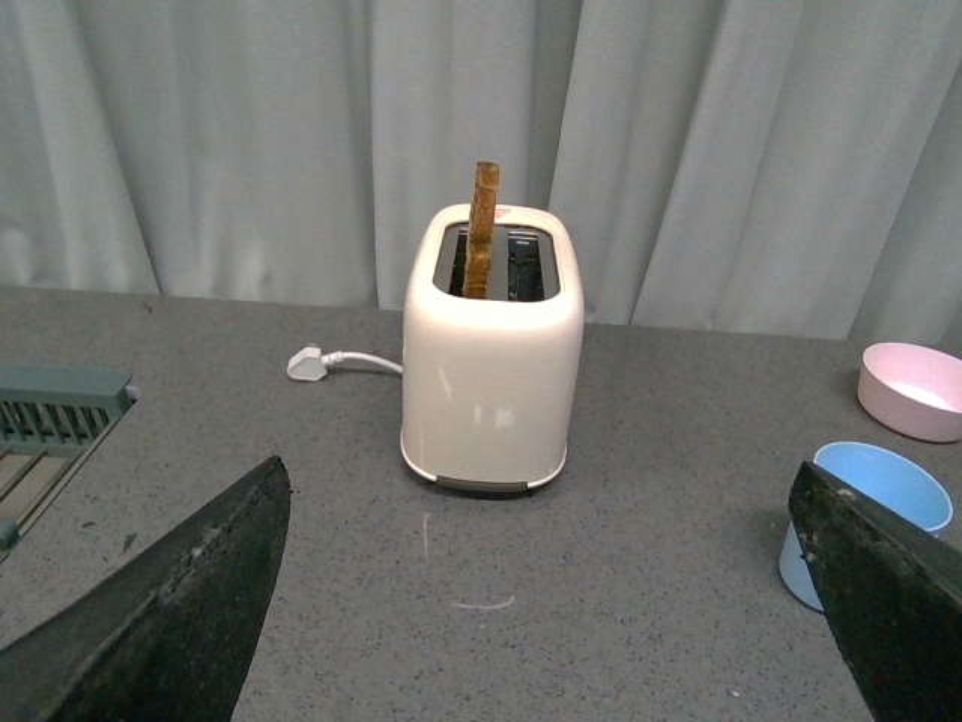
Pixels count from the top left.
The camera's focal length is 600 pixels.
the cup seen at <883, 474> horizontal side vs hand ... Right.
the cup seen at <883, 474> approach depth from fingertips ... 9.3 in.
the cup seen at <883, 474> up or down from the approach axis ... Down.
